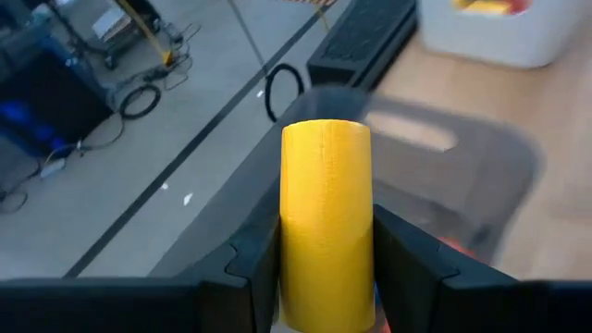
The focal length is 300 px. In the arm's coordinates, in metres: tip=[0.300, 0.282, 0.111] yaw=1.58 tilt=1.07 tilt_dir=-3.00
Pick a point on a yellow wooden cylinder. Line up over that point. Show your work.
Yellow wooden cylinder: pixel (326, 222)
Spot straight below the gripper: (326, 221)
Error right in the picture ~ 0.003 m
Error up in the picture ~ -0.014 m
Picture right, in the arm's axes = (cos(yaw), sin(yaw)) = (cos(1.58), sin(1.58)) = (-0.009, 1.000)
Picture up, in the arm's axes = (-sin(yaw), cos(yaw)) = (-1.000, -0.009)
Move = error right * picture right + error up * picture up = 0.003 * (-0.009, 1.000) + (-0.014) * (-1.000, -0.009) = (0.014, 0.003) m
New position = tip + move = (0.300, 0.282) + (0.014, 0.003) = (0.314, 0.285) m
Length of the move = sqrt(0.014**2 + 0.003**2) = 0.014 m
Lined up already (within 0.02 m)? 0.014 < 0.02, so yes
